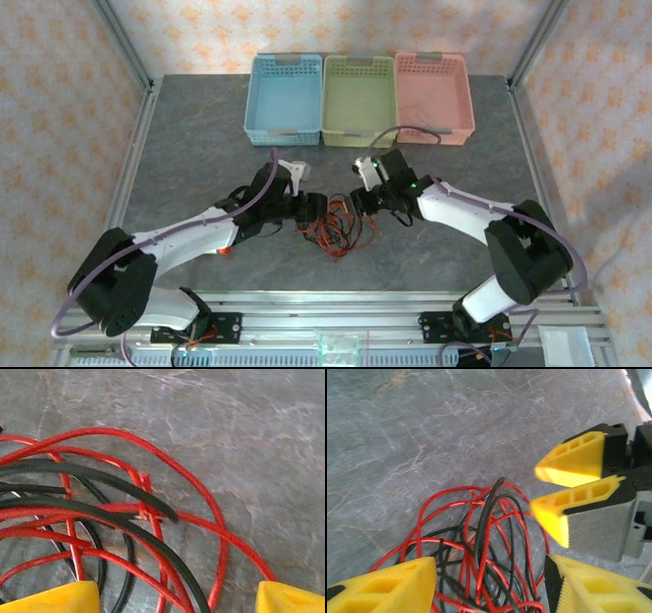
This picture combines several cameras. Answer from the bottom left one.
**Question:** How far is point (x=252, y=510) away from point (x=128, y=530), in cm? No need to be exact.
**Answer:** 6 cm

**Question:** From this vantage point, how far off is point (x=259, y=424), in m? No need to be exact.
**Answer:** 0.15 m

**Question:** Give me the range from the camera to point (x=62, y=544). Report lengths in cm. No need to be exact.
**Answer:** 17 cm

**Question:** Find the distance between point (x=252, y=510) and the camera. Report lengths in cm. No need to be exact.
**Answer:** 15 cm

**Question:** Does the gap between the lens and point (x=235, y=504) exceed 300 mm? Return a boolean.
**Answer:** false

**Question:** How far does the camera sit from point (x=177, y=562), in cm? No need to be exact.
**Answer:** 12 cm

